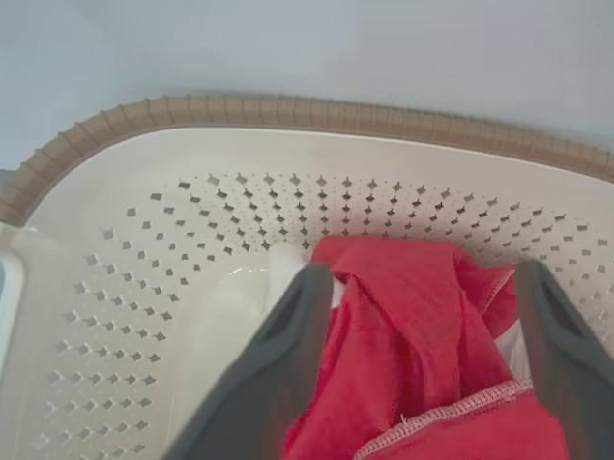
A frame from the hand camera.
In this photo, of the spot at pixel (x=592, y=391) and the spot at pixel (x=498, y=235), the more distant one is the spot at pixel (x=498, y=235).
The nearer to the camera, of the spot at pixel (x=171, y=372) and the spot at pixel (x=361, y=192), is the spot at pixel (x=361, y=192).
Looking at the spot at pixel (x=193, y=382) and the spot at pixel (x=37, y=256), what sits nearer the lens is the spot at pixel (x=37, y=256).
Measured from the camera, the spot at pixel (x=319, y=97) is 18.2 cm away.
